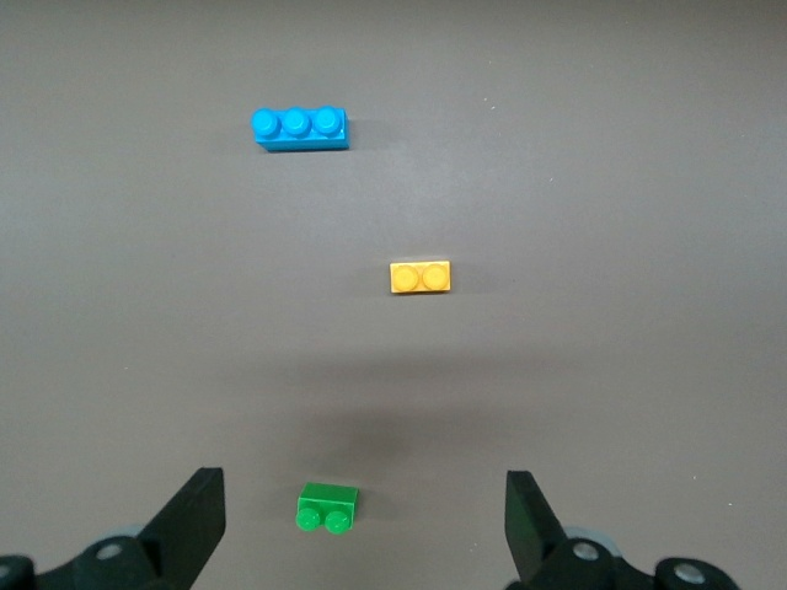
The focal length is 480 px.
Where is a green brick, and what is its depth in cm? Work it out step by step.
Pixel: (327, 508)
Endpoints: (298, 505), (355, 511)
Span in pixels = sqrt((355 - 298)**2 + (511 - 505)**2) = 57 px
Real span ~ 6.4 cm
Depth = focal length * real span / span in pixels = 480 * 6.4 / 57 = 53.9 cm
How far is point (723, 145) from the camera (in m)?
0.518
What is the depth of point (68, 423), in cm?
56.5
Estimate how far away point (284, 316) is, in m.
0.547
